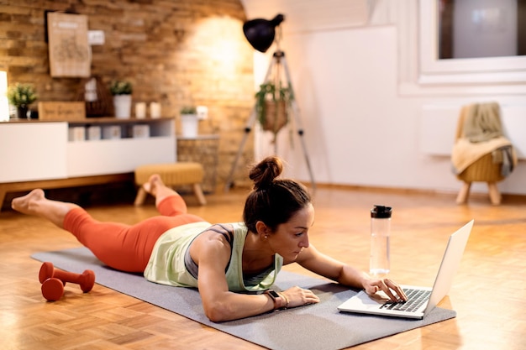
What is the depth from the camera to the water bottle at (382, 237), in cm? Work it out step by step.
Opposite edges: (381, 205), (379, 277)
Physical size across the view ≈ 31.8 cm
Size in the image = √((381 − 379)² + (277 − 205)²) = 72 px
Focal length ≈ 770 px
Depth = focal length × physical size ÷ size in the image = 770 × 31.8 ÷ 72 = 340.1 cm
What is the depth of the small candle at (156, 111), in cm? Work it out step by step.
Opposite edges: (155, 101), (155, 118)
Physical size across the view ≈ 13.6 cm
Size in the image = 118 − 101 = 17 px
Depth = focal length × physical size ÷ size in the image = 770 × 13.6 ÷ 17 = 616.0 cm
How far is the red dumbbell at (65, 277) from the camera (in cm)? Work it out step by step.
Opposite edges: (39, 271), (94, 282)
Physical size across the view ≈ 22.6 cm
Size in the image = √((94 − 39)² + (282 − 271)²) = 56 px
Depth = focal length × physical size ÷ size in the image = 770 × 22.6 ÷ 56 = 310.8 cm
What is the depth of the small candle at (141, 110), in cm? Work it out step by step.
Opposite edges: (140, 101), (140, 119)
Physical size across the view ≈ 13.8 cm
Size in the image = 119 − 101 = 18 px
Depth = focal length × physical size ÷ size in the image = 770 × 13.8 ÷ 18 = 590.3 cm
